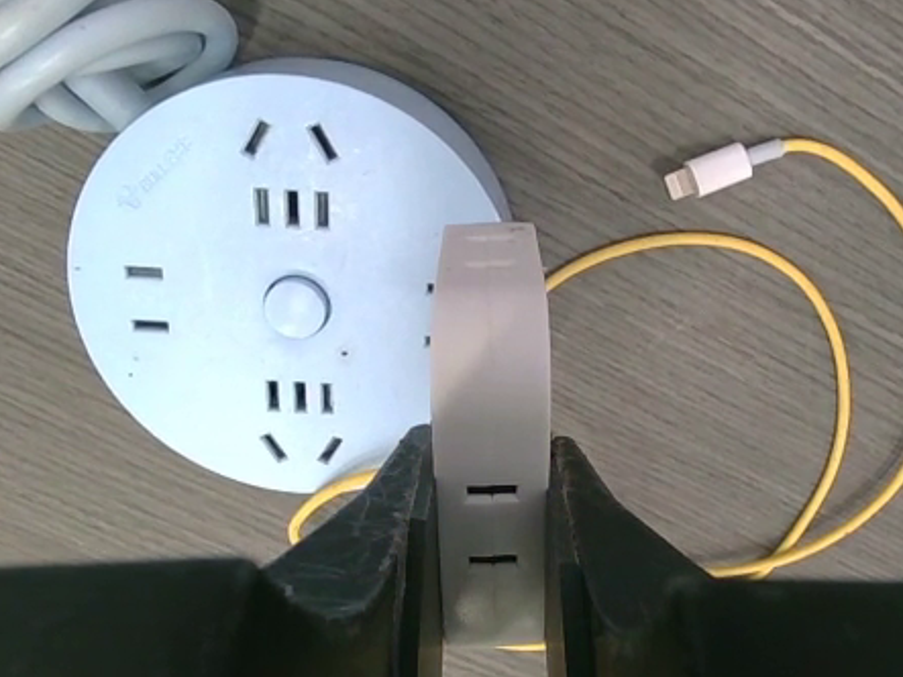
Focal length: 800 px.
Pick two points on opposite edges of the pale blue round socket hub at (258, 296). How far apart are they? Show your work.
Actual span: about 9.9 cm
Endpoints: (193, 460), (350, 66)
Apparent span = sqrt((350 - 193)^2 + (460 - 66)^2) = 424 px
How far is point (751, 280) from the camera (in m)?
0.207
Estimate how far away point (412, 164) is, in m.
0.164
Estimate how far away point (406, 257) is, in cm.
17.3
